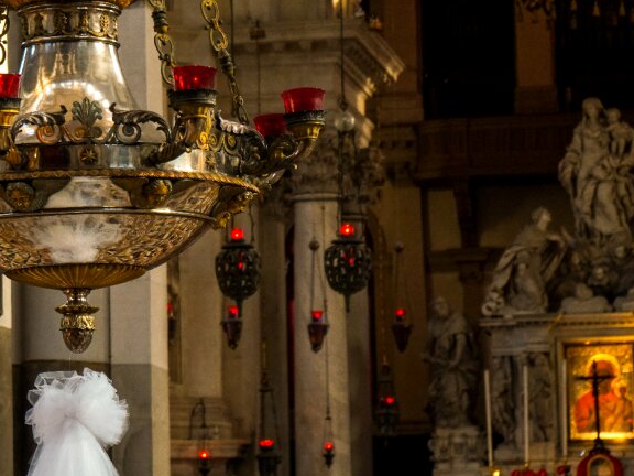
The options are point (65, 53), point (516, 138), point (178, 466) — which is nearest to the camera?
point (65, 53)

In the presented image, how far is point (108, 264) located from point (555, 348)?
15733 millimetres

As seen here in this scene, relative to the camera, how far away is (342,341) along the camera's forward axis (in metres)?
19.8

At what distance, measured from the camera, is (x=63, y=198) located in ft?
17.4

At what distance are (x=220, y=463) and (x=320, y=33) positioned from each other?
4019 mm

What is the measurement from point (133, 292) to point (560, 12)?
1538 centimetres

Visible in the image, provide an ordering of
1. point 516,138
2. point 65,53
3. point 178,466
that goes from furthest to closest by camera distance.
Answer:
point 516,138 > point 178,466 > point 65,53

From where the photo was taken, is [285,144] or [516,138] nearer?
[285,144]

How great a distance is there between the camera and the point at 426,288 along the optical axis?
1014 inches

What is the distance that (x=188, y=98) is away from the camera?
5.15 metres

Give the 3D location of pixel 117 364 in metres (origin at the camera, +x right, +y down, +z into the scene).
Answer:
(-1.09, 0.69, 11.67)

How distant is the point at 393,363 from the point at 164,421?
537 inches

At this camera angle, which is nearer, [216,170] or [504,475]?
[216,170]

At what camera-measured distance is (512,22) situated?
26363mm

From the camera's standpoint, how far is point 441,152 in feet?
83.4

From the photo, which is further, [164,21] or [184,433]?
[184,433]

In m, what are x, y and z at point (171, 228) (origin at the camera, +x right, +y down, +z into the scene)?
(-0.38, -0.02, 5.56)

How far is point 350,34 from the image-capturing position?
19634 mm

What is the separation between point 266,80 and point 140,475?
8.59m

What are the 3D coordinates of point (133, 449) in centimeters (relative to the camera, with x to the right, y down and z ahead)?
(-100, 115, 1164)

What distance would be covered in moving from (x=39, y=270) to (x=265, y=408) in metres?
14.2

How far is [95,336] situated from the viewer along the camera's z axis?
37.3ft

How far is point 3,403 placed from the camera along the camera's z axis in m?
8.26
